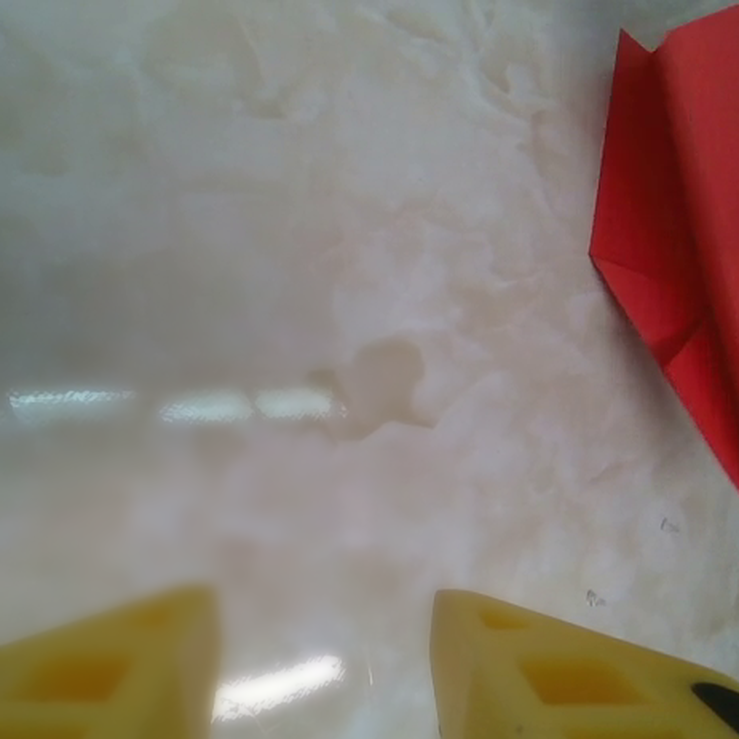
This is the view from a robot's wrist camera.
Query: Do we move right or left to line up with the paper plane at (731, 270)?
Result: Right.
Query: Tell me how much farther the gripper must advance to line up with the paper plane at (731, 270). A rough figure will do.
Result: Roughly 15 cm.
